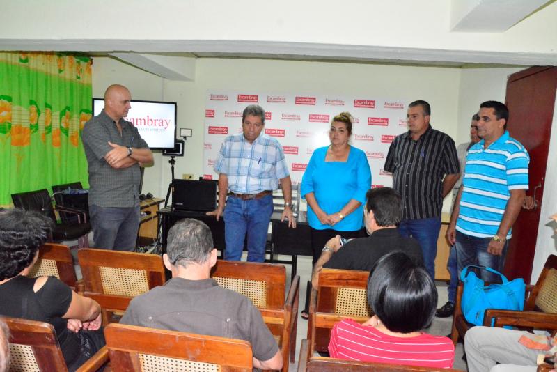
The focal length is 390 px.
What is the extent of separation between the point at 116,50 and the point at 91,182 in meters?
1.11

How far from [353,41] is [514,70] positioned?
2115 millimetres

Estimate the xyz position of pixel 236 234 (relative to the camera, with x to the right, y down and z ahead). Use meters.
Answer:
(-0.34, 0.39, 3.16)

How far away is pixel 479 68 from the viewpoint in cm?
488

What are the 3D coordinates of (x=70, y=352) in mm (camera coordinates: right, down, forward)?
(-779, 625, 1467)

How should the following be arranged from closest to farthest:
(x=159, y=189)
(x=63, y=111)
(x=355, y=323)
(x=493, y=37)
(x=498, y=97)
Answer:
(x=355, y=323), (x=493, y=37), (x=498, y=97), (x=63, y=111), (x=159, y=189)

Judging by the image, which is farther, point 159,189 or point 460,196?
point 159,189

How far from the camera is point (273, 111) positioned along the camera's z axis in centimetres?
589

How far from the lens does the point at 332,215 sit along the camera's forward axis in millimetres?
2951

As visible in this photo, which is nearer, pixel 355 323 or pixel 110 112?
pixel 355 323

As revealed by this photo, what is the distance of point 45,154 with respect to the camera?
4.89 m

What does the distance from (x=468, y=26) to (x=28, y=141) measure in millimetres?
4669

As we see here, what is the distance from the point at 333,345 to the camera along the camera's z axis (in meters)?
1.25

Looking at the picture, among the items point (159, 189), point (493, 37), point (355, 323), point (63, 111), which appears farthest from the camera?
point (159, 189)

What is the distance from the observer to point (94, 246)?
2568mm

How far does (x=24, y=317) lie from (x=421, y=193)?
270 cm

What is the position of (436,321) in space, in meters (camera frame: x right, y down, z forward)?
(1.28, 1.10, 3.17)

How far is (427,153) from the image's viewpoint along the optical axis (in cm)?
309

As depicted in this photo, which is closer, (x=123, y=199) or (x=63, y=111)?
(x=123, y=199)

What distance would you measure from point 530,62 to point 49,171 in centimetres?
521

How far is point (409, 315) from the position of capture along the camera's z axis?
1.14 meters

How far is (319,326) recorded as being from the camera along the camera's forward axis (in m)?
1.80

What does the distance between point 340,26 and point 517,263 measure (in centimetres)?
252
